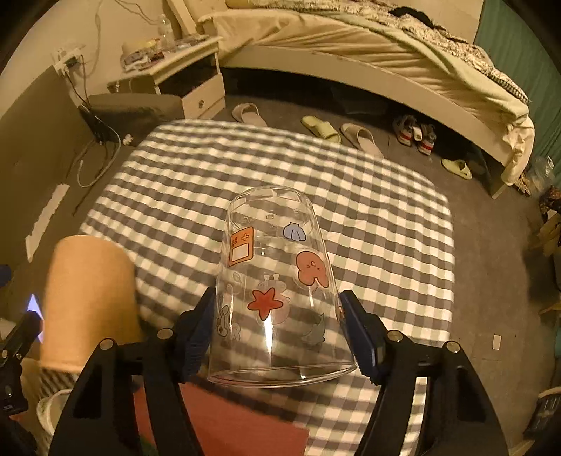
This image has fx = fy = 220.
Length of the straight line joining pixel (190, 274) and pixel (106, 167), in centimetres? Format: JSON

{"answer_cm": 62.8}

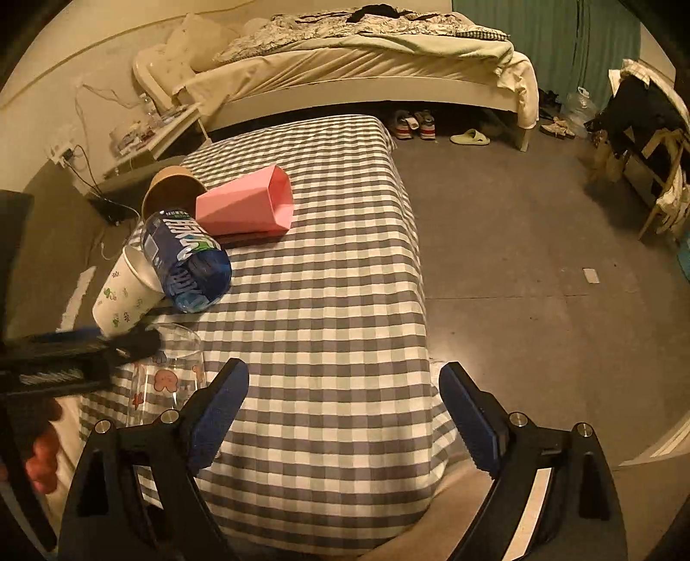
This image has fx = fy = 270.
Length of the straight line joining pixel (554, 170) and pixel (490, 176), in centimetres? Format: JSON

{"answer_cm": 52.8}

